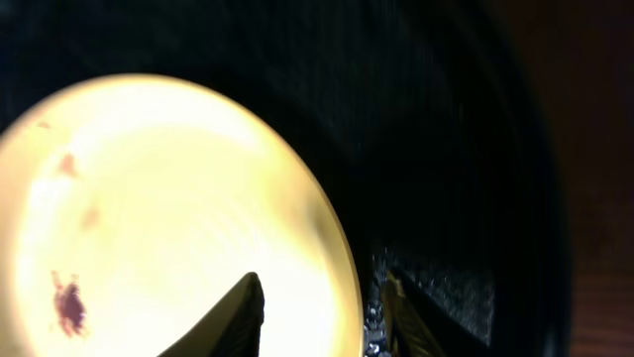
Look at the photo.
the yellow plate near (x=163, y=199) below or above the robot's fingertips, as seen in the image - above
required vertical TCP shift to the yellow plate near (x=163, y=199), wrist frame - up by 0.9 cm
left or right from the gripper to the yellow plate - left
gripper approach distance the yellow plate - 4.2 cm
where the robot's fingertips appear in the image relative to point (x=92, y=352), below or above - above
